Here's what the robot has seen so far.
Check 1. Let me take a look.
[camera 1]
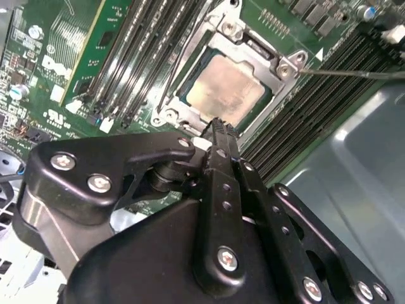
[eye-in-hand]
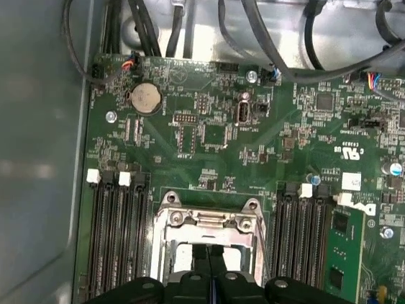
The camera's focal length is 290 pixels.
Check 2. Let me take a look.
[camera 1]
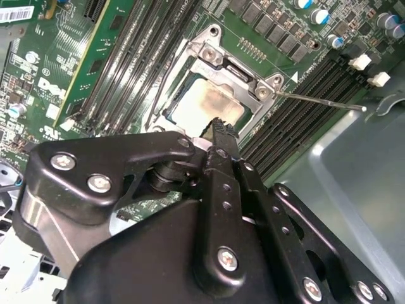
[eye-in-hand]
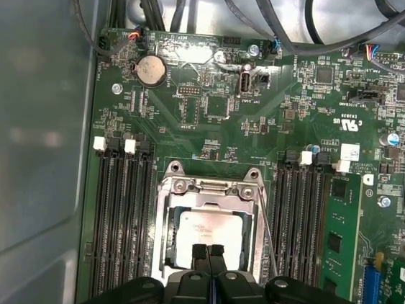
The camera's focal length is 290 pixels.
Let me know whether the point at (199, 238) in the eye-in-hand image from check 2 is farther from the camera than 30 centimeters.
no
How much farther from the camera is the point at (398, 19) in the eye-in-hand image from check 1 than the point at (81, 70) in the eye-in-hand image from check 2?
3.2 centimeters
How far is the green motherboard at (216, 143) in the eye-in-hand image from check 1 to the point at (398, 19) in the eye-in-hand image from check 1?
16.8 centimeters
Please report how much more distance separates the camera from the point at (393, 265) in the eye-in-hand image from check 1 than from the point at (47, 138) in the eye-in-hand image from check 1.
4.8 centimeters
